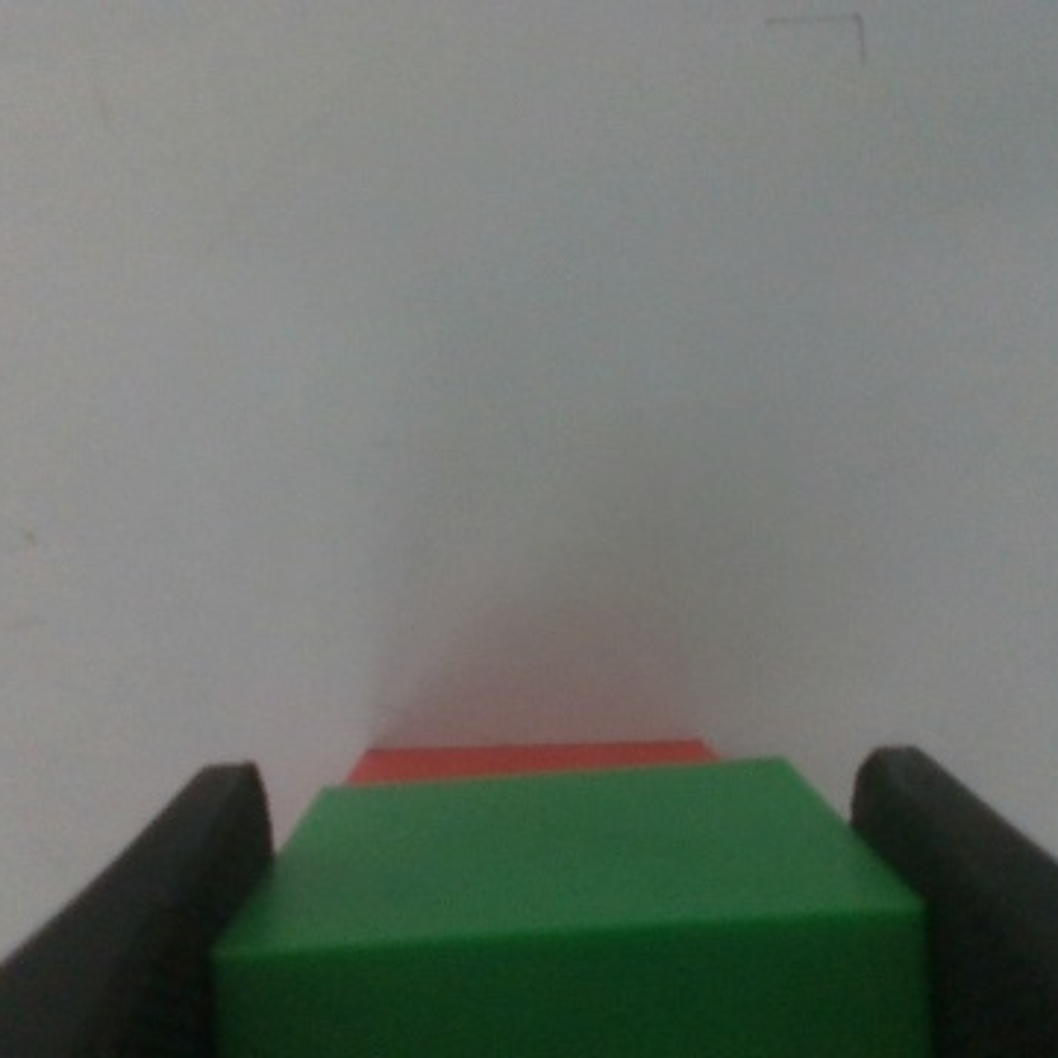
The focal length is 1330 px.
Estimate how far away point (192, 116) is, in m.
0.192
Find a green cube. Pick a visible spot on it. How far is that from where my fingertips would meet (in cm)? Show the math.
Where the fingertips would meet: pixel (575, 876), depth ≈ 11.9 cm
Green cube: pixel (633, 912), depth ≈ 10.0 cm
Forward = object depth - fingertip depth = 10.0 - 11.9 = -1.9 cm
Right of the fingertips ≈ 0.4 cm
Down from the fingertips ≈ -0.2 cm
Straight-line distance = √(forward² + right² + down²) = √((-1.9)² + 0.4² + (-0.2)²) = 2.0 cm
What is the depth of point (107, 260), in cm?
19.0
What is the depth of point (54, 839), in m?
0.188
